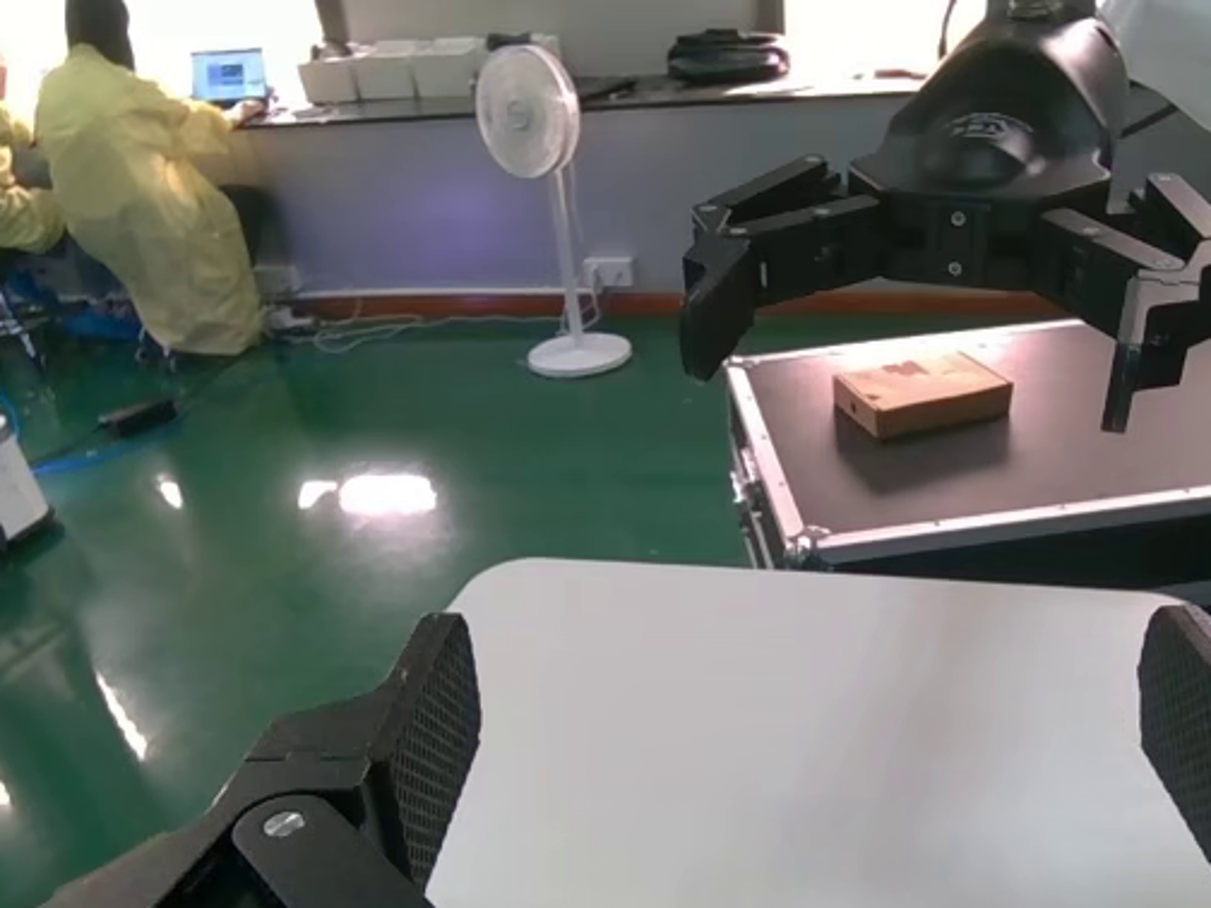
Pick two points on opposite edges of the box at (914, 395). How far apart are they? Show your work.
Physical span ≈ 27.5 cm
Edge pixels: (840, 410), (1003, 379)
Span in pixels = √((1003 - 840)² + (410 - 379)²) = 166 px
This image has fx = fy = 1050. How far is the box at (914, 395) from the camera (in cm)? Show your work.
Distance from the camera = focal length · physical span / span in pixels = 1050 · 27.5 / 166 = 173.9 cm
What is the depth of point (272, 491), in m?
2.792
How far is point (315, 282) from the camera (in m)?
3.877
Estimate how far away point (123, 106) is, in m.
3.171
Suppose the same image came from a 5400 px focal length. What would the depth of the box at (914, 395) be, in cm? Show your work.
Distance from the camera = focal length · physical span / span in pixels = 5400 · 27.5 / 166 = 894.6 cm
